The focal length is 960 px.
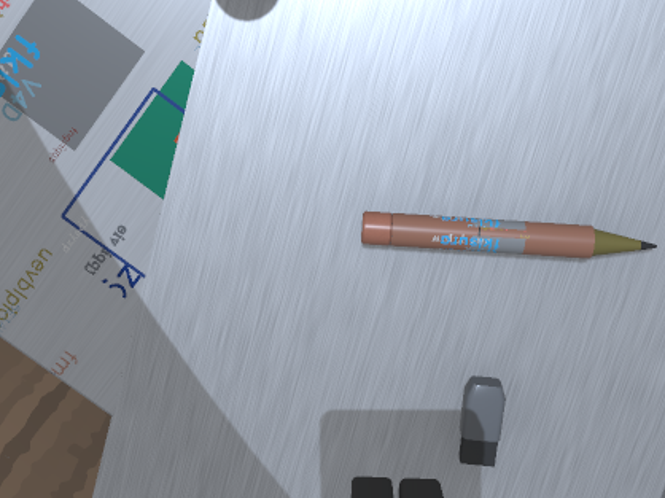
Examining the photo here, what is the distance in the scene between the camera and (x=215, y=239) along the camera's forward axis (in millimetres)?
467

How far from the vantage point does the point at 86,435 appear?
1088 millimetres

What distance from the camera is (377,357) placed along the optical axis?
0.48 metres

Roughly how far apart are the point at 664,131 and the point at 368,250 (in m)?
0.15

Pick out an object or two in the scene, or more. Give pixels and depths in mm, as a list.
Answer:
- plug (481, 420): 468 mm
- marker (493, 236): 448 mm

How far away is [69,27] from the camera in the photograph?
0.45m

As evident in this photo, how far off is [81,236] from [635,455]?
298mm

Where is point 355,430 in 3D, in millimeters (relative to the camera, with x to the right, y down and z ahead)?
(12, 92, 488)

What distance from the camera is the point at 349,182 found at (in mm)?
459

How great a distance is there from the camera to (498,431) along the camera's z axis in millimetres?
470

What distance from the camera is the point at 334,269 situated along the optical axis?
0.47 m

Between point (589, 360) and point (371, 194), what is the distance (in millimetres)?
136

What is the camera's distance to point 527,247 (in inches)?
17.69

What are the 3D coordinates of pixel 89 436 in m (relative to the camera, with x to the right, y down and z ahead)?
(-0.276, 0.214, 1.090)
